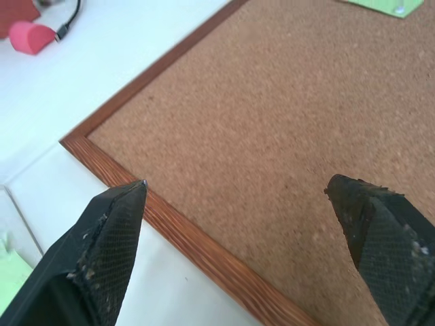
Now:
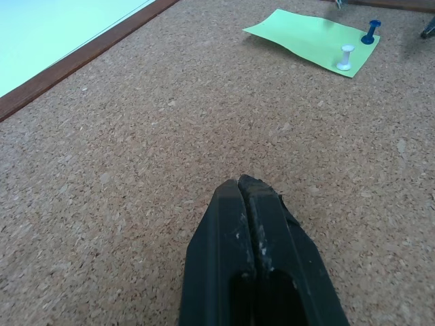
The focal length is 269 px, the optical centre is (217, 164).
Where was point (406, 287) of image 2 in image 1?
[398, 106]
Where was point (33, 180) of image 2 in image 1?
[220, 68]
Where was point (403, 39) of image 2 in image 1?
out of view
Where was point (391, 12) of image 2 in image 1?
out of view
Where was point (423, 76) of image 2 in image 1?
out of view
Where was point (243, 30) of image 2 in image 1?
out of view
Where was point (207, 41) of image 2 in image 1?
out of view
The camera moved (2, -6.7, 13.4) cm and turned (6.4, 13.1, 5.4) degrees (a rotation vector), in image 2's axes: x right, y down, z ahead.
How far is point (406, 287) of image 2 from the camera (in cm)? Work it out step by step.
Same point in image 1: (398, 106)
Lens distortion: small
Corrected for the turn = (398, 106) rotated by (-6.4, -13.1, -5.4) degrees = (313, 130)
Disparity in y = 130 − 287 = -157 px
Pixels from centre = 130 − 164 = -34 px
Depth = (focal length × move down − pixels from centre × move ahead) ÷ disparity = (269 × (-6.7) − (-34) × 13.4) ÷ (-157) = (-1802.3 − (-455.6)) ÷ (-157) = -1346.7 ÷ (-157) = 8.6 cm
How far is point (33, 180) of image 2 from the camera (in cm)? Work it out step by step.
Same point in image 1: (220, 68)
Lens distortion: small
Corrected for the turn = (220, 68) rotated by (-6.4, -13.1, -5.4) degrees = (151, 102)
Disparity in x = 151 − 33 = 118 px
Pixels from centre = 151 − 217 = -66 px
Depth = (focal length × move right − pixels from centre × move ahead) ÷ disparity = (269 × 2 − (-66) × 13.4) ÷ 118 = (538 − (-884.4)) ÷ 118 = 1422.4 ÷ 118 = 12.1 cm
